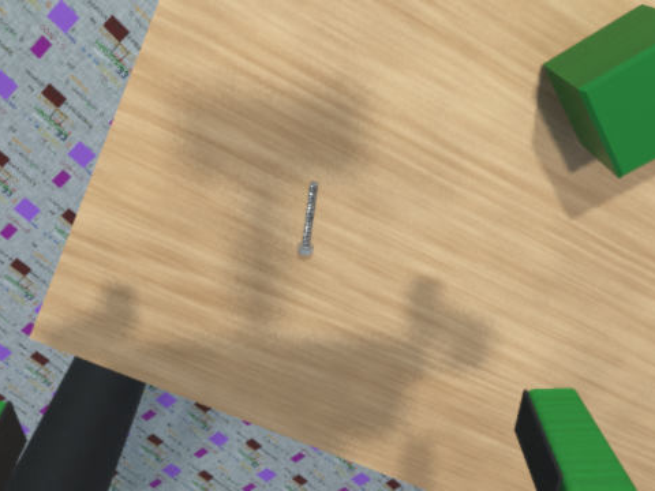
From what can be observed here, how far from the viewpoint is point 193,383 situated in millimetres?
248

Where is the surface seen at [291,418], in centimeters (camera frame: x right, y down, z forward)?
(-1.6, 7.4, 25.8)

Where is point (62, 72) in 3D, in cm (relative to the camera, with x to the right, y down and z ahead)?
(-44.0, -28.6, 98.8)

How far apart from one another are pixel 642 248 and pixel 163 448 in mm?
1392

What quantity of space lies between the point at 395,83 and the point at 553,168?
0.062 m

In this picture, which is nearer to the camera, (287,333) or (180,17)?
(180,17)

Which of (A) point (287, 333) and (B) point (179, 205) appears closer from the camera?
(B) point (179, 205)

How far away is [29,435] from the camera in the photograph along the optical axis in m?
1.398

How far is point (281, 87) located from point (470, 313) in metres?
0.111

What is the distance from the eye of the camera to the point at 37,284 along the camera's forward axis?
3.909 feet

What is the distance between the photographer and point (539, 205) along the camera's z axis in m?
0.210

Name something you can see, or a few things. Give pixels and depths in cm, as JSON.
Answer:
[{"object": "bolt", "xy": [310, 213], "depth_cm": 20.5}, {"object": "cube", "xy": [637, 89], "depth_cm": 15.9}]

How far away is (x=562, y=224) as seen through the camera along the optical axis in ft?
0.701

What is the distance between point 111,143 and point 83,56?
889 millimetres

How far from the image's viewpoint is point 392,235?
0.215 meters

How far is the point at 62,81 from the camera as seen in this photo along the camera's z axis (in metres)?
0.994

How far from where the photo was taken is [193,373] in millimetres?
245
